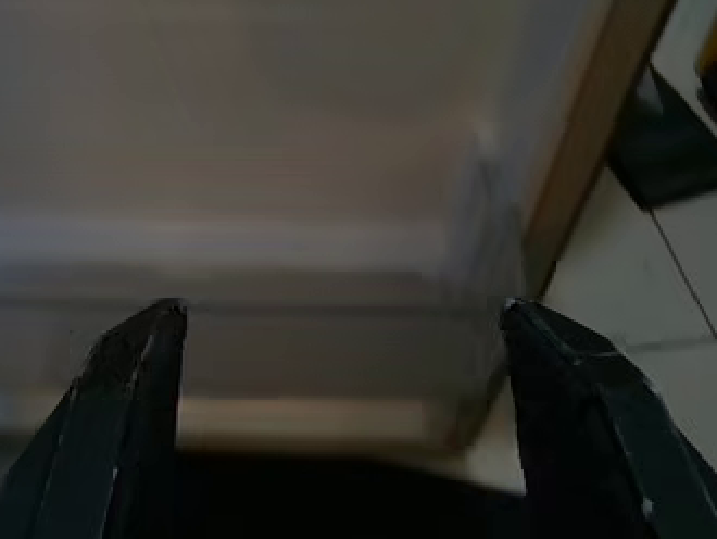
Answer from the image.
[request] Pick the farther one: the surface at 359,118 or the surface at 587,348.
Options: the surface at 359,118 | the surface at 587,348
[reply] the surface at 359,118
[request] Range to the surface at 568,455?
Options: 21.7 centimeters | 14.1 centimeters | 9.1 centimeters
[reply] 9.1 centimeters
[request] Depth check: is the surface at 657,283 in front of the surface at 572,205 from the camera's point of view?
Options: Yes | No
[reply] No
[request] Report the depth value at the surface at 563,27.
Options: 69.4 centimeters | 23.8 centimeters | 40.6 centimeters
[reply] 40.6 centimeters
[request] Need depth of the surface at 350,433 from the camera.
Options: 160.6 centimeters | 75.3 centimeters
[reply] 75.3 centimeters
[request] How far do you reckon the surface at 657,283 is from the surface at 572,205?
Options: 85.7 centimeters | 49.5 centimeters
[reply] 49.5 centimeters
